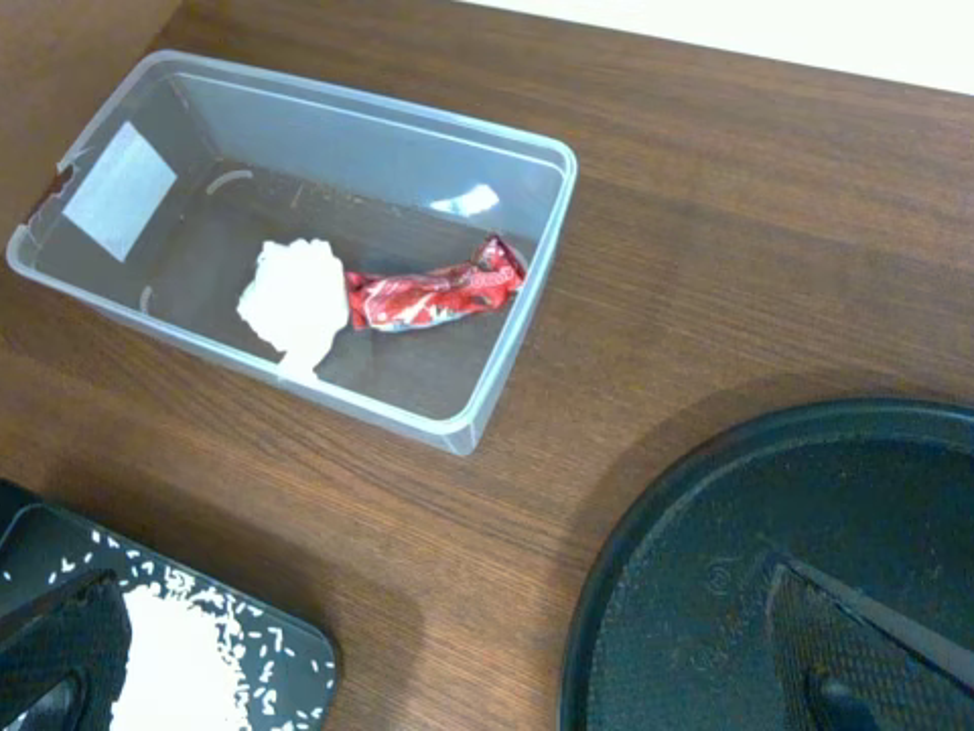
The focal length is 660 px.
The side of the gripper that the red wrapper located at x=406, y=301 is on is the left.
Along where the gripper points, the separation between its tips and the red wrapper located at x=406, y=301 is 33.7 centimetres.
